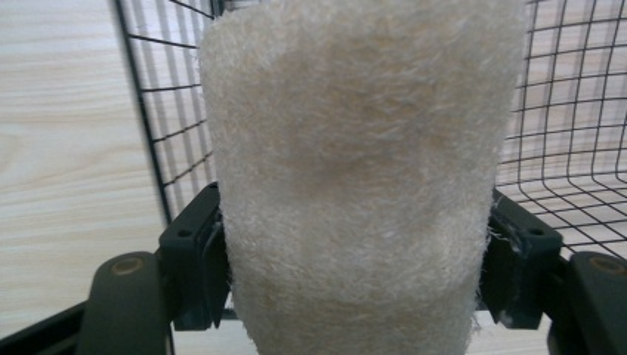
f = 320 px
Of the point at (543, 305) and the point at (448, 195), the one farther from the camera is the point at (543, 305).
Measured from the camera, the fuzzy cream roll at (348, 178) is 4.2 cm away.
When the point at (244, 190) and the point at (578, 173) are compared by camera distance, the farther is the point at (578, 173).
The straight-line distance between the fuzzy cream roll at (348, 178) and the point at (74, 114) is 17.9 cm.
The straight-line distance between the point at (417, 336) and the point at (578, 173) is 18.0 cm.
